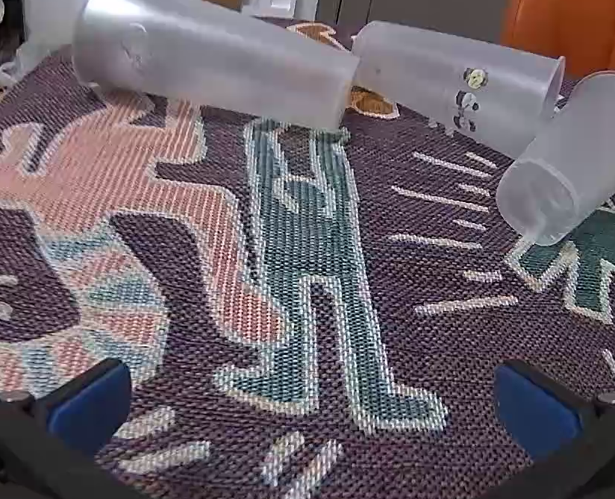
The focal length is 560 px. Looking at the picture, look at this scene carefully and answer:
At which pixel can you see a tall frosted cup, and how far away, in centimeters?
(210, 61), 32.8 centimeters

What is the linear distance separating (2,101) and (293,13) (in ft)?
4.564

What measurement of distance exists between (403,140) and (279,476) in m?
0.246

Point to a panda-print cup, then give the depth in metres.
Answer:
[460, 83], 0.345 metres

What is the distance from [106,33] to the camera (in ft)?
1.024

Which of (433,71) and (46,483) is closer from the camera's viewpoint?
(46,483)

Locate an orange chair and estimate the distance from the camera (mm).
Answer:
(613, 24), 734 mm

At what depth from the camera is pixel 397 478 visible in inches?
7.49

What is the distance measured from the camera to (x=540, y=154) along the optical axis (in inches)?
11.28

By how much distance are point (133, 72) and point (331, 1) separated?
1.396 meters

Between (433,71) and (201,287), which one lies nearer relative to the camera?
(201,287)

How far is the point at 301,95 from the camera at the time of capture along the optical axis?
334mm

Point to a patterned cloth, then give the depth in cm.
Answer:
[172, 255], 25.4 cm

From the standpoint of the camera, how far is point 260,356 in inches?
8.81

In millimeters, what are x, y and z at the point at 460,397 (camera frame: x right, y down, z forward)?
(64, 62, 222)

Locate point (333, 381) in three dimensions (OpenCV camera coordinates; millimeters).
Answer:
(10, 53, 218)

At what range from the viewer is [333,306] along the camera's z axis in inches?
9.75

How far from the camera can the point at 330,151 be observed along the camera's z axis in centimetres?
33.8

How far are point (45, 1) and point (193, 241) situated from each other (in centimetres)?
167.7

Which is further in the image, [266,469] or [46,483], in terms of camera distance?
[266,469]

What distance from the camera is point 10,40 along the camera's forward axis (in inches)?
58.51
